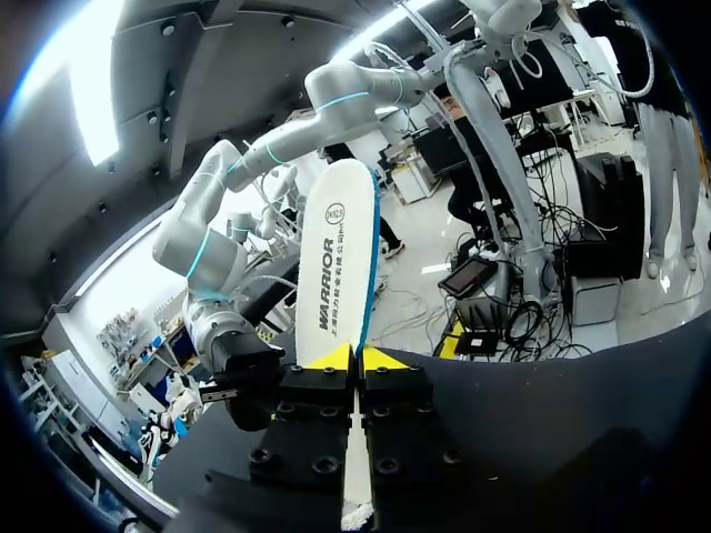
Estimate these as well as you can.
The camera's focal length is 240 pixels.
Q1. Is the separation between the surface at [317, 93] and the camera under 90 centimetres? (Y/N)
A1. Y.

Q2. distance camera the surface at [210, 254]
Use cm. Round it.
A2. Approximately 31 centimetres.

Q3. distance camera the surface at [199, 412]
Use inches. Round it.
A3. Approximately 31 inches.

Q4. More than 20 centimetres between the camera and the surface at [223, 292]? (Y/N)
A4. Y.

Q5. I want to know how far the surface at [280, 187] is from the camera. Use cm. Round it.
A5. Approximately 127 centimetres.

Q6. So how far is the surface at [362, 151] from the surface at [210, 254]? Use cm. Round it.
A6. Approximately 676 centimetres.

